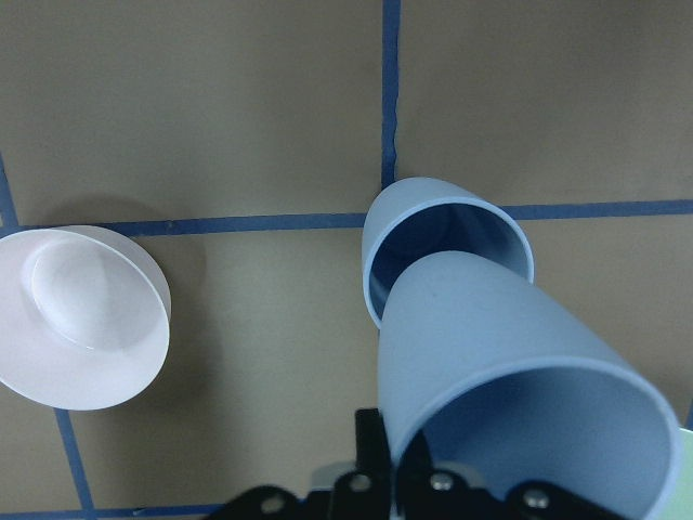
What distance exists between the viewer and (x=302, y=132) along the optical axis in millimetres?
301

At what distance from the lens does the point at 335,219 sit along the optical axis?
322 mm

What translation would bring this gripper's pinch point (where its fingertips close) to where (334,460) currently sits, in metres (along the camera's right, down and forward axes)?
(-0.023, 0.098, 0.232)

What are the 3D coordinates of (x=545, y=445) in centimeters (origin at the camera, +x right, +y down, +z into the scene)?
(6.4, 6.0, 16.3)

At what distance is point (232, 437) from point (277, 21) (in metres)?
0.29

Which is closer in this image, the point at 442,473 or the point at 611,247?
the point at 442,473

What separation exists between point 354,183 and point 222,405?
7.50 inches

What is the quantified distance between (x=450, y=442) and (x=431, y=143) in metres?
0.19

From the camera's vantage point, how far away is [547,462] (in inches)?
6.28

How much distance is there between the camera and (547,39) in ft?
0.94

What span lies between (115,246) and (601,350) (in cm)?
25.0

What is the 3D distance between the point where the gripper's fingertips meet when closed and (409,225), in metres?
0.18

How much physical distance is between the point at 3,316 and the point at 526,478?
313 mm

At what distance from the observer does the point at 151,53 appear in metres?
0.28

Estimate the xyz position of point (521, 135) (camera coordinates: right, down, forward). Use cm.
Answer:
(10.6, -7.7, 30.7)

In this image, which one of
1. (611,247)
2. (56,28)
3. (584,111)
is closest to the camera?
(56,28)

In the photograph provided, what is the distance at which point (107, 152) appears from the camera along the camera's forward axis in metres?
0.30

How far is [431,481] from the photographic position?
0.371ft

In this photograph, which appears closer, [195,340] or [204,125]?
[204,125]

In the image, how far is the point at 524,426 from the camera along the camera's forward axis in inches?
6.83

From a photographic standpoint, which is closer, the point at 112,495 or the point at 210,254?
the point at 210,254

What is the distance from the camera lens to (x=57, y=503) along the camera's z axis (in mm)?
399

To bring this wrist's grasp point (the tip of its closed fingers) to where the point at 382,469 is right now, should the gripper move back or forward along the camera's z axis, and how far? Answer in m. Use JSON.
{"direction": "back", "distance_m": 0.038}

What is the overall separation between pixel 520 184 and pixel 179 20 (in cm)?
22.3

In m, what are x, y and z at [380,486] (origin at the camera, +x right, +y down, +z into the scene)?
(0.007, 0.050, 0.113)

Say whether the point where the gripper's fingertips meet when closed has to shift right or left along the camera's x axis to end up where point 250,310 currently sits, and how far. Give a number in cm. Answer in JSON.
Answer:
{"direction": "left", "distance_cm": 7.8}

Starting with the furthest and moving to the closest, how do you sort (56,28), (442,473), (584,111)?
(584,111)
(56,28)
(442,473)
